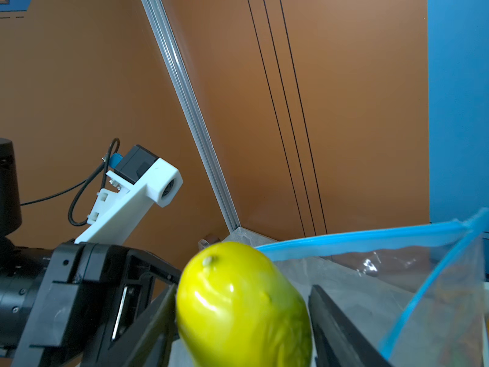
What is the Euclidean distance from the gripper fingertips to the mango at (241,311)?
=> 2.3 cm
